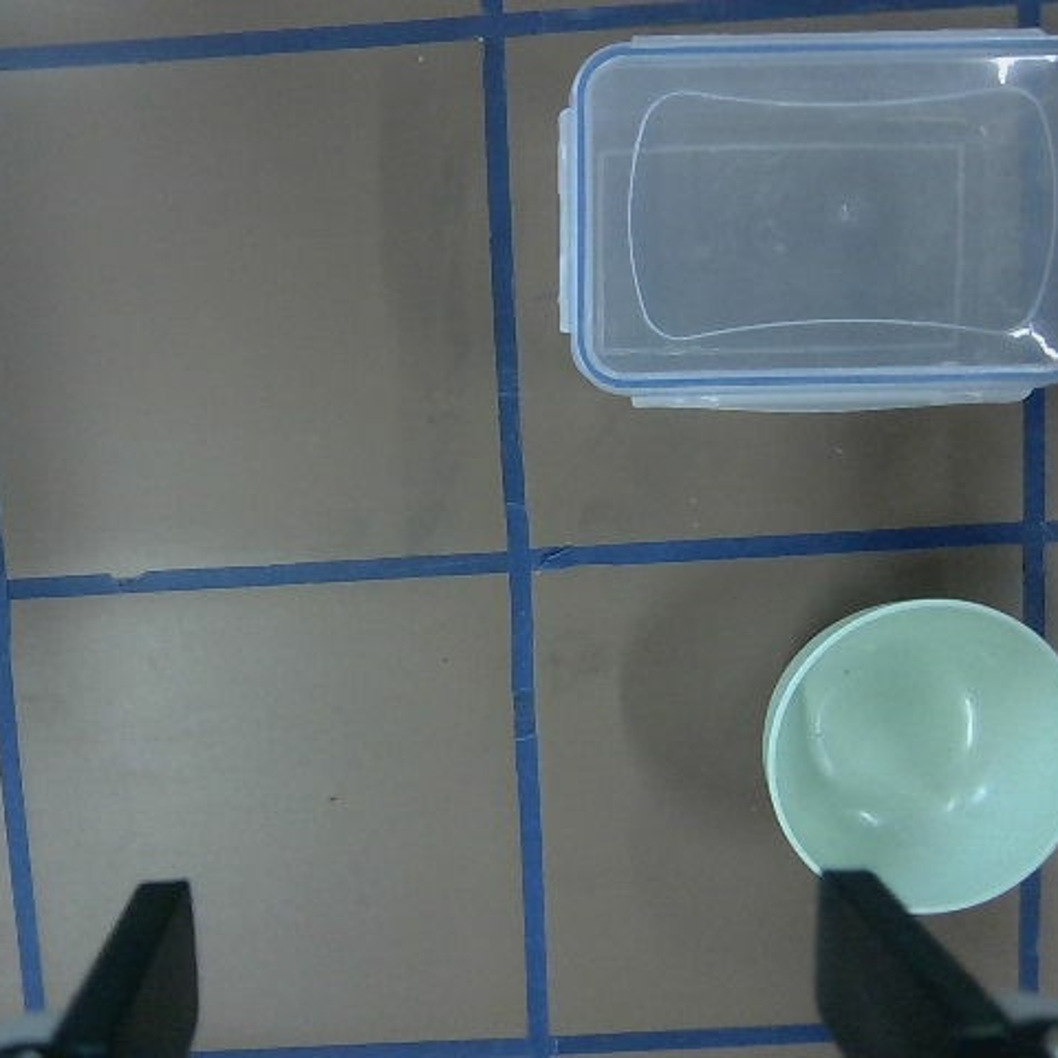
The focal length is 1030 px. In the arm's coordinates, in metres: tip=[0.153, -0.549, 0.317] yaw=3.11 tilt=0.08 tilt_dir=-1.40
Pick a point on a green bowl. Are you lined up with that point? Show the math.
Green bowl: at (926, 748)
Spot straight below the gripper: (463, 629)
Error right in the image ≈ 0.214 m
Error up in the image ≈ -0.059 m
Image right, in the arm's axes = (cos(yaw), sin(yaw)) = (cos(3.11), sin(3.11)) = (-1.000, 0.032)
Image up, in the arm's axes = (-sin(yaw), cos(yaw)) = (-0.032, -1.000)
Move = error right × image right + error up × image up = 0.214 × (-1.000, 0.032) + (-0.059) × (-0.032, -1.000) = (-0.212, 0.066) m
New position = tip + move = (0.153, -0.549) + (-0.212, 0.066) = (-0.059, -0.483) m
Length of the move = √((-0.212)² + 0.066²) = 0.222 m
Lined up (within 0.02 m)? 0.222 ≥ 0.02, so no
